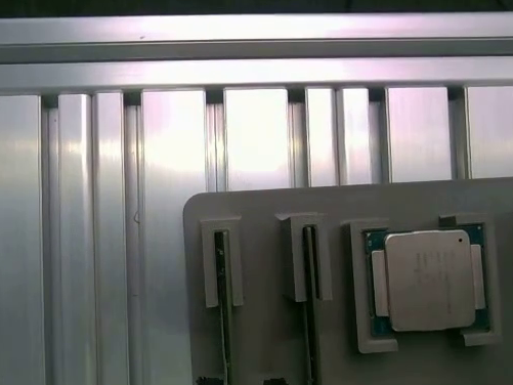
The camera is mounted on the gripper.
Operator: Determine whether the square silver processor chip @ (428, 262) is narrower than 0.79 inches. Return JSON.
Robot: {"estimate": false}
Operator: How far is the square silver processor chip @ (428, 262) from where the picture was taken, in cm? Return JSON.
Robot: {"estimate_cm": 17}
